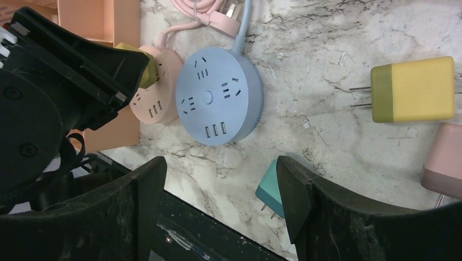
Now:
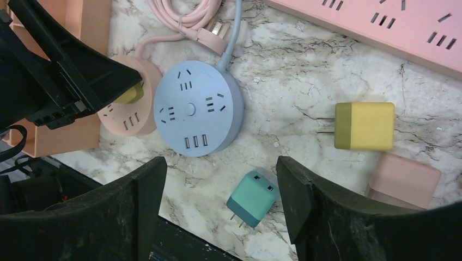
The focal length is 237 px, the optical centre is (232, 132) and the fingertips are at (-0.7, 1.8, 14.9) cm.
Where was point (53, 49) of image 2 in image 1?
[72, 54]
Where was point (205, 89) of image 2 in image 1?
[220, 75]
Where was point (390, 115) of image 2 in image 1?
[447, 73]
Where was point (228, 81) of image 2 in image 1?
[242, 64]
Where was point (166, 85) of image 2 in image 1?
[185, 75]
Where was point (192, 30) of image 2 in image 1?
[205, 14]
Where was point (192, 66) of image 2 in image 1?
[206, 53]
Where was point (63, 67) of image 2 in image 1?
[87, 68]
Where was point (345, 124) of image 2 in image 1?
[385, 93]
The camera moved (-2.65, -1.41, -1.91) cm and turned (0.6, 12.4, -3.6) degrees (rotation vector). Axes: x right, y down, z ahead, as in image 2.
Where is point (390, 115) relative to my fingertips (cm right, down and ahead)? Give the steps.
Match in image 1: (447, 73)
Lens distortion: small
Corrected for the turn = (447, 73) rotated by (-0.6, -12.4, 3.6) degrees = (370, 94)
Disparity in y = 94 - 115 = -21 px
Pixels from centre = 94 - 132 = -38 px
Depth = (focal length · move down - pixels from centre · move ahead) / disparity = (237 · (-1.41) - (-38) · (-1.91)) / (-21) = (-334.17 - 72.58) / (-21) = -406.75 / (-21) = 19.4 cm
Right of the camera ≈ 13.1 cm
Down from the camera ≈ -1.4 cm
From the fingertips = (right, down, depth) - fingertips = (13.1, -1.4, 19.4) - (-0.7, 1.8, 14.9) = (13.8, -3.2, 4.5) cm
Would closing now pinch that exact spot? no
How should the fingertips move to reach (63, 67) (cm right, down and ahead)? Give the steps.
Match in image 1: (87, 68)
Lens distortion: small
Corrected for the turn = (87, 68) rotated by (-0.6, -12.4, 3.6) degrees = (10, 47)
Disparity in x = 10 - 63 = -53 px
Pixels from centre = 10 - 232 = -222 px
Depth = (focal length · move right - pixels from centre · move ahead) / disparity = (237 · (-2.65) - (-222) · (-1.91)) / (-53) = (-628.05 - 424.02) / (-53) = -1052.07 / (-53) = 19.9 cm
Right of the camera ≈ -14.5 cm
Down from the camera ≈ -5.5 cm
From the fingertips = (right, down, depth) - fingertips = (-14.5, -5.5, 19.9) - (-0.7, 1.8, 14.9) = (-13.8, -7.3, 5.0) cm
Would closing now pinch that exact spot? no
